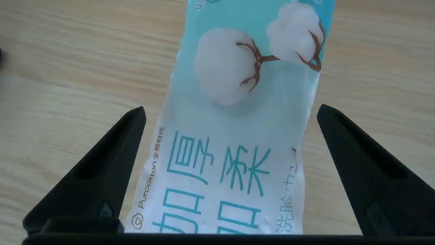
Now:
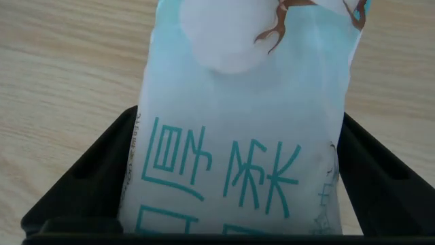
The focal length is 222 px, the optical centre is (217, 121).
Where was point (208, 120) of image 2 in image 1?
[210, 134]
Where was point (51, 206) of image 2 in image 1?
on the gripper
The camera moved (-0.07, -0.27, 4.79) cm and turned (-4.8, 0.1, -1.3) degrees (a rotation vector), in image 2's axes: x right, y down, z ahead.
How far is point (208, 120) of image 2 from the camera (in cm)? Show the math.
Same point in image 1: (210, 134)
Lens distortion: small
With the camera's turn undone = (210, 134) rotated by (4.8, -0.1, 1.3) degrees = (210, 115)
Parallax in y = 115 - 120 = -5 px, too small to triangulate
Estimated depth ~ 7.9 cm
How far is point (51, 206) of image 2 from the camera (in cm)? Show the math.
Same point in image 1: it moves with the camera, so can't triangulate
Estimated depth ~ 6.4 cm
